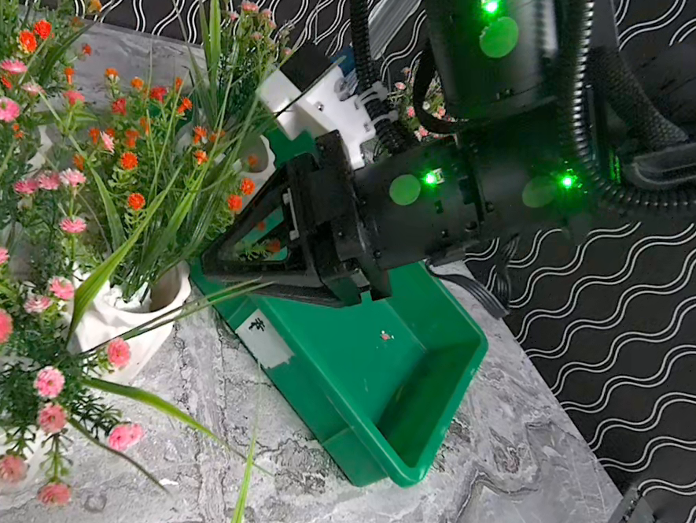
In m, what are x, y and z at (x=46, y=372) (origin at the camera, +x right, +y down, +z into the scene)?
(-0.110, 0.037, 0.174)

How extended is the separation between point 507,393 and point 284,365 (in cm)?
37.6

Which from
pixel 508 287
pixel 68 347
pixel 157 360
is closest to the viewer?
pixel 68 347

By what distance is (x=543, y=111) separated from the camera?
27.8cm

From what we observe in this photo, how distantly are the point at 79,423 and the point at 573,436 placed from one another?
70.5 centimetres

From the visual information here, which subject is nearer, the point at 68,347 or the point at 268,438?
the point at 68,347

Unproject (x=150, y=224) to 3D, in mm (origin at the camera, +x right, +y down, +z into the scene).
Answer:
(-116, -21, 294)

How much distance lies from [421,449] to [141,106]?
1.015 feet

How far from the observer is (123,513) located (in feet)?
0.976

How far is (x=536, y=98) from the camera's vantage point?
0.270m

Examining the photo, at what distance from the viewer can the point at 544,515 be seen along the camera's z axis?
1.977 feet

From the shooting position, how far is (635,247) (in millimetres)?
767

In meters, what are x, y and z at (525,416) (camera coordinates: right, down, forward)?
(0.212, 0.182, 0.697)

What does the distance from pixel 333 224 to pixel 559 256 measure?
60.7 cm

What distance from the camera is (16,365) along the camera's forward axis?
0.601ft

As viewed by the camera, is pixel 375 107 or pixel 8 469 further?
pixel 375 107

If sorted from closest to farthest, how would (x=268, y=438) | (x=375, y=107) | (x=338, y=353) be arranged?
(x=375, y=107) → (x=268, y=438) → (x=338, y=353)

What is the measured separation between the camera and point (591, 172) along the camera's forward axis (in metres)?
0.275

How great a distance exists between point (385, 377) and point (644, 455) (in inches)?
16.83

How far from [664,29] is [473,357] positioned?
0.461 m

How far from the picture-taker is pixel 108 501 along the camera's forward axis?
0.968 feet

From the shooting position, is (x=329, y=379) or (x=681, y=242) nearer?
(x=329, y=379)

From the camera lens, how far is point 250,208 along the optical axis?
0.318 m
